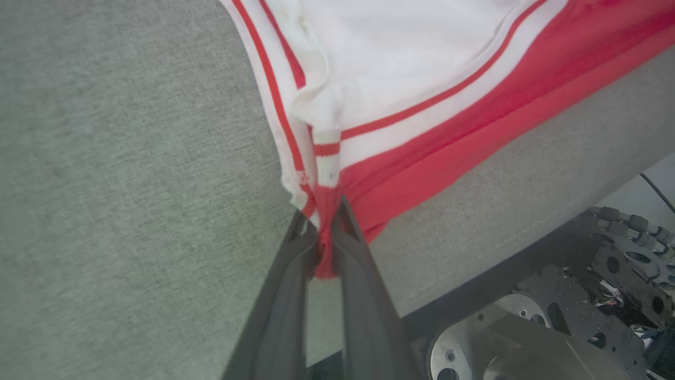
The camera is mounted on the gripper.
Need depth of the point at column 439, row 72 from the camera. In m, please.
The point at column 439, row 72 sits about 0.115 m away.
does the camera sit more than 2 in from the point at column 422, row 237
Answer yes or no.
yes
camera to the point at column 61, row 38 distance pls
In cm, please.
That's 10.2 cm.
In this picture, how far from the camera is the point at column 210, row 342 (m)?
Looks like 0.109 m.
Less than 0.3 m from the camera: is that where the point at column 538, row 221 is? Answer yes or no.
yes
